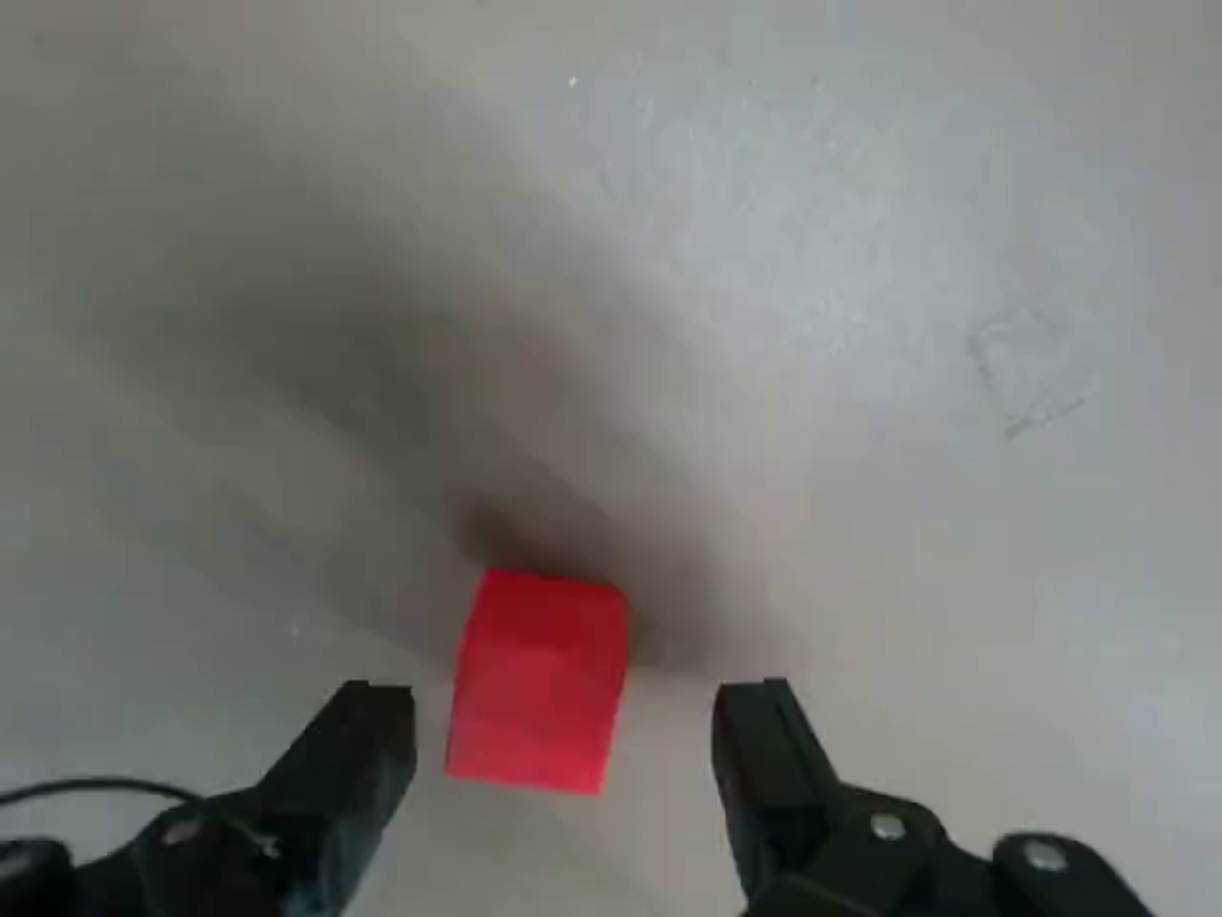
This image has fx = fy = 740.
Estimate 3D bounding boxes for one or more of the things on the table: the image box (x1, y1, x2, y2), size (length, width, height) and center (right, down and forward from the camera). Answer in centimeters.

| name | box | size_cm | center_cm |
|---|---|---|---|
| red cube | [447, 569, 628, 795] | [3.6, 3.4, 3.7] | [-1.6, 4.8, 16.9] |

